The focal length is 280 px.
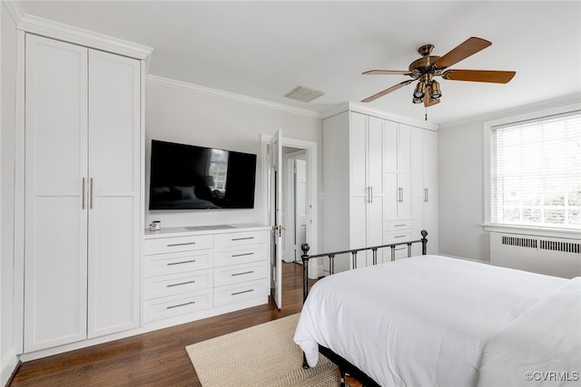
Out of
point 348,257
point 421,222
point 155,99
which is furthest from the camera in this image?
point 421,222

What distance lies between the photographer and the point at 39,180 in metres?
2.13

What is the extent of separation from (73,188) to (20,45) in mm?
1107

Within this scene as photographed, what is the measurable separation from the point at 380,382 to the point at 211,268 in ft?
6.63

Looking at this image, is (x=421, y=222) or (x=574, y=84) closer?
(x=574, y=84)

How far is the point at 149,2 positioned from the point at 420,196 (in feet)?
15.2

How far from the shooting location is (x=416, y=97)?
2.35 meters

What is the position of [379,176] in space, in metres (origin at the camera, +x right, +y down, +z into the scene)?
(1.39, -0.27, 4.31)

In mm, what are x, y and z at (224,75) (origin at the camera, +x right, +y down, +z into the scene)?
(-730, -1308, 3062)

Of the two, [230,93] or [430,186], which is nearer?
[230,93]

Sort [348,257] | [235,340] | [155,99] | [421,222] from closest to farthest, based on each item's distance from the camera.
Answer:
[235,340] → [155,99] → [348,257] → [421,222]

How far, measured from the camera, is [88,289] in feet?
7.54

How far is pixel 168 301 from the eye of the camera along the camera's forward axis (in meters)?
2.70

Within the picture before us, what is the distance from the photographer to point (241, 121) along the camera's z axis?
369 centimetres

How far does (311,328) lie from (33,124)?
8.36 ft

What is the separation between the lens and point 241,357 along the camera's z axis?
2.18 metres

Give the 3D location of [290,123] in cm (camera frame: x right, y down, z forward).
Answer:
(-1, -105, 413)

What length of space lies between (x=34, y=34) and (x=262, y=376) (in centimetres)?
308

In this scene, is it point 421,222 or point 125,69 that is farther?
point 421,222

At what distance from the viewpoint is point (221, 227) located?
3256 millimetres

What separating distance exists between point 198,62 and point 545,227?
4.96 m

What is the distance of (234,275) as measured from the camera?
3.08 metres

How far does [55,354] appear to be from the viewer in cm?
223
